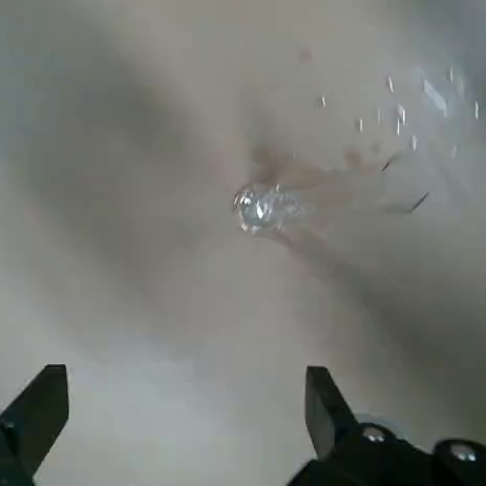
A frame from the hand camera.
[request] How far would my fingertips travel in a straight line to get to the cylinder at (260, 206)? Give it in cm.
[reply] 31.5
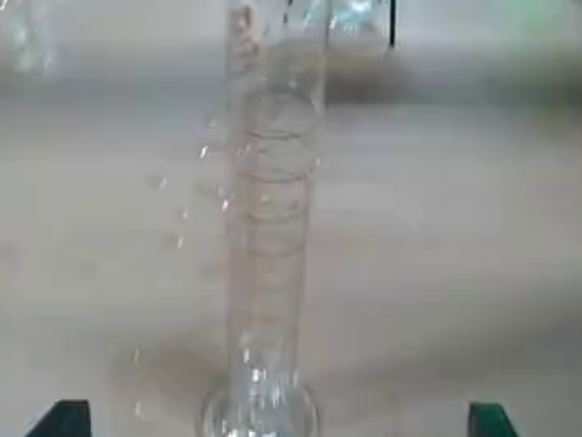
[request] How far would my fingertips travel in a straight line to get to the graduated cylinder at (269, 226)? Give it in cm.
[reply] 11.8
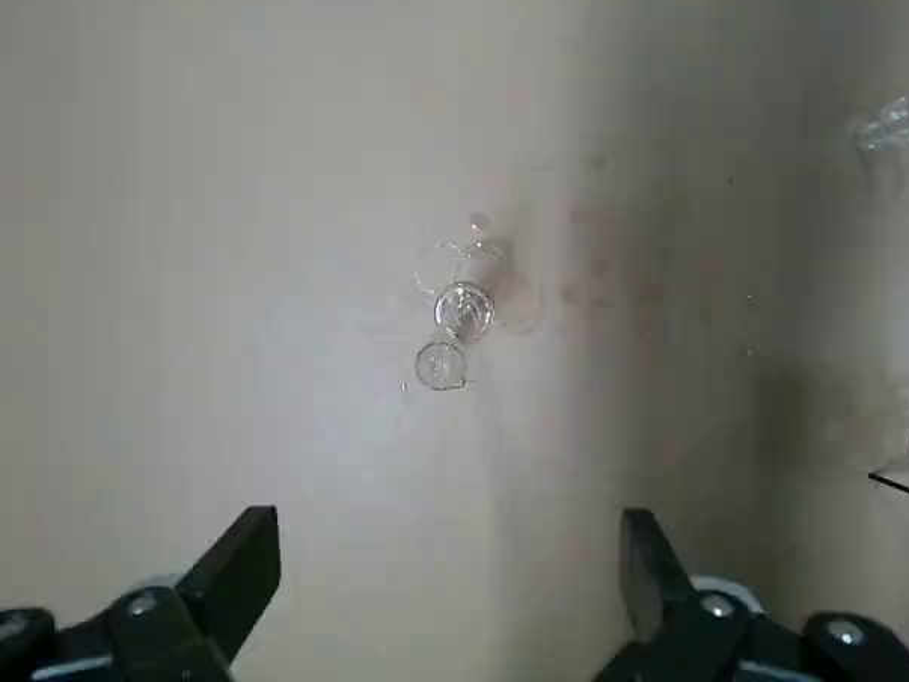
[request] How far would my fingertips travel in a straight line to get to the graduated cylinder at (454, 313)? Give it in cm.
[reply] 43.8
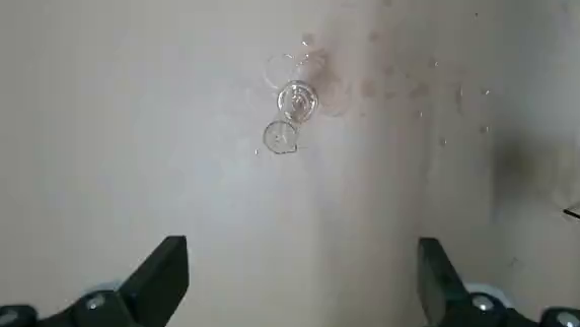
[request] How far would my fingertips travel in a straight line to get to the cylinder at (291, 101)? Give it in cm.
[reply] 43.6
